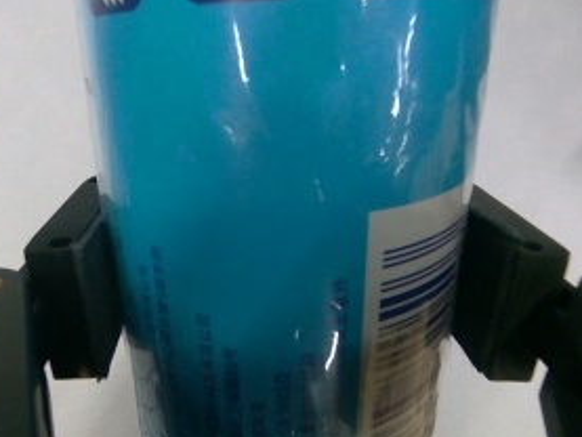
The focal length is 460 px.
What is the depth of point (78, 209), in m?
0.088
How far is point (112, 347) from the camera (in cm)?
8.5
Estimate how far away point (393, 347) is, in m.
0.073
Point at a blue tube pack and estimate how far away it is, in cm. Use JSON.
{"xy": [286, 70], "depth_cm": 5.5}
